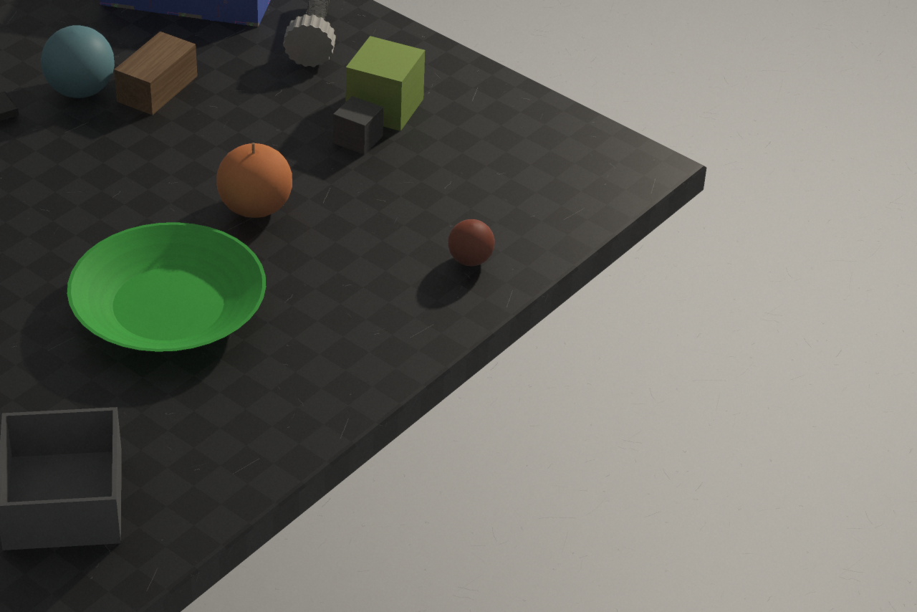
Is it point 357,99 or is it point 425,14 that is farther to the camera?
point 425,14

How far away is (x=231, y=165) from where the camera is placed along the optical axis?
179.2 cm

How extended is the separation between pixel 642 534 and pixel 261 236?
91.6 centimetres

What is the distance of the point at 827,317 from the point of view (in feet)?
9.433

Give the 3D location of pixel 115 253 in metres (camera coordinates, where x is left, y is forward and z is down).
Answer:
(0.288, 1.757, -0.044)

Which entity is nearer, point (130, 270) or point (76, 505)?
point (76, 505)

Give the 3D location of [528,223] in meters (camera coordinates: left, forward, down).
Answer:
(-0.061, 1.834, -0.072)

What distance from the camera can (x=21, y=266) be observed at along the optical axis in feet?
5.793

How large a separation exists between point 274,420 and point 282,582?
87.6cm

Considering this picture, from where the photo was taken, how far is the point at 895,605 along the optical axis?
2490 mm

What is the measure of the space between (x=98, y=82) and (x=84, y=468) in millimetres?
468

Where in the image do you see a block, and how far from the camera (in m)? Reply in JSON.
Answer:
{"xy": [155, 72], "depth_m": 1.922}

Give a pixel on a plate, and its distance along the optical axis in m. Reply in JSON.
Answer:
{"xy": [166, 287], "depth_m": 1.747}

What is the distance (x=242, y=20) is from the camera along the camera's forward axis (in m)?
2.045

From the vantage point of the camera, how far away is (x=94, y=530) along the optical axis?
152.5 cm

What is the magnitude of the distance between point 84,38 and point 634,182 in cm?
51.7

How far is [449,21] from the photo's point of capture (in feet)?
11.109

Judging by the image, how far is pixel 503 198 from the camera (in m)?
1.860

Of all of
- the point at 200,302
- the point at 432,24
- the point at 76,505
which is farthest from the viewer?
the point at 432,24
